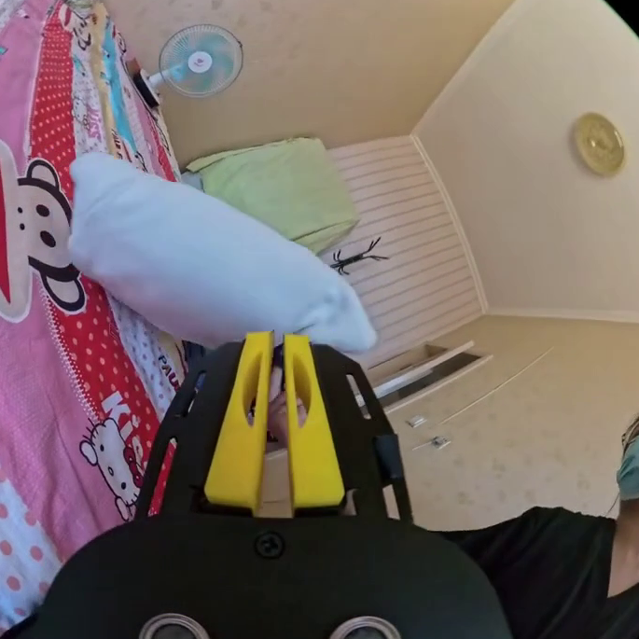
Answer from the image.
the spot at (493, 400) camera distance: 1300 mm
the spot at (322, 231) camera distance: 2130 mm
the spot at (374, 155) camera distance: 2478 mm
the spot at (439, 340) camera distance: 2677 mm
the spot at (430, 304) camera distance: 2705 mm
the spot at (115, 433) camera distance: 215 mm
